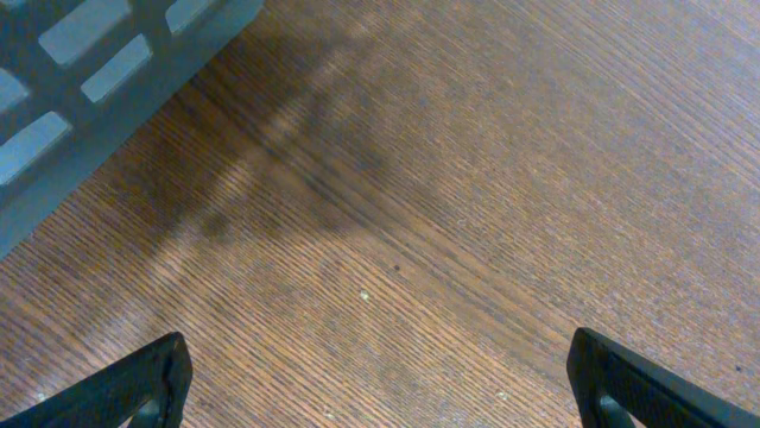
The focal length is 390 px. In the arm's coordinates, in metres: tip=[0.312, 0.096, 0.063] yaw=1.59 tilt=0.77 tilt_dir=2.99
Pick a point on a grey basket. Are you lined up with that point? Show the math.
Grey basket: at (101, 55)
Going straight down, the gripper lands at: (350, 344)
Gap right in the picture ≈ -0.087 m
Gap up in the picture ≈ 0.086 m
Picture right, in the arm's axes = (cos(yaw), sin(yaw)) = (cos(1.59), sin(1.59)) = (-0.019, 1.000)
Picture up, in the arm's axes = (-sin(yaw), cos(yaw)) = (-1.000, -0.019)
Move = gap right × picture right + gap up × picture up = -0.087 × (-0.019, 1.000) + 0.086 × (-1.000, -0.019) = (-0.084, -0.089) m
New position = tip + move = (0.312, 0.096) + (-0.084, -0.089) = (0.228, 0.007) m
Distance to move = √((-0.084)² + (-0.089)²) = 0.122 m
Lined up (within 0.02 m)? 0.122 ≥ 0.02, so no
